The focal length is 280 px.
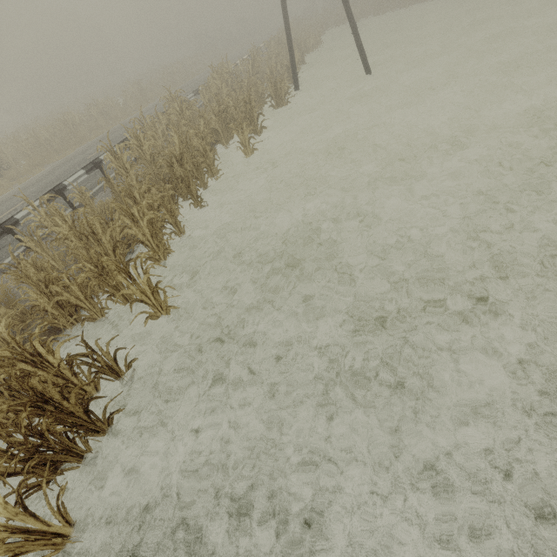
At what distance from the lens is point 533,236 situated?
4.89 m

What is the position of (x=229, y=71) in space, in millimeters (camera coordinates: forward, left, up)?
(15344, 2709, 11388)

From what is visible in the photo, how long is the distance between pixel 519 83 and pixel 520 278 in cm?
953

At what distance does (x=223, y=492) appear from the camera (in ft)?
10.8

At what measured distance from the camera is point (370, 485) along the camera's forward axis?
9.96 feet

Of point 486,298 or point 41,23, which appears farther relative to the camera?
point 41,23

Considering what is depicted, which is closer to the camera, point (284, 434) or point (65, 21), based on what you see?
point (284, 434)

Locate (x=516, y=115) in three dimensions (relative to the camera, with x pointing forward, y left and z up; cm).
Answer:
(809, -691, 474)

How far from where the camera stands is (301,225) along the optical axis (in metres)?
6.79

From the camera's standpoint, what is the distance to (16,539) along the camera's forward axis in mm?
3461

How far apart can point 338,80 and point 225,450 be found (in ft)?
63.9

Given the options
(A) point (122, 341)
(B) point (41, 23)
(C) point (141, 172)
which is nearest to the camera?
(A) point (122, 341)

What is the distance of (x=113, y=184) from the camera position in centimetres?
810

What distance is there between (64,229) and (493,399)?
8.05 metres

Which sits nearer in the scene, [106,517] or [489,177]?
[106,517]

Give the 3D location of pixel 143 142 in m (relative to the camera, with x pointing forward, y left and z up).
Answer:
(8.60, 4.18, 4.21)

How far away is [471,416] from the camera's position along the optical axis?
10.7 feet

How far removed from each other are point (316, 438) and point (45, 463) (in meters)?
3.43

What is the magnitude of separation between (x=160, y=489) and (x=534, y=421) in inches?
176

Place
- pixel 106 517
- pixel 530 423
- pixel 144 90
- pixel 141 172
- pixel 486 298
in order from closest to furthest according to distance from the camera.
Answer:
1. pixel 530 423
2. pixel 106 517
3. pixel 486 298
4. pixel 141 172
5. pixel 144 90

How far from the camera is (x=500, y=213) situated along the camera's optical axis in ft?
18.0
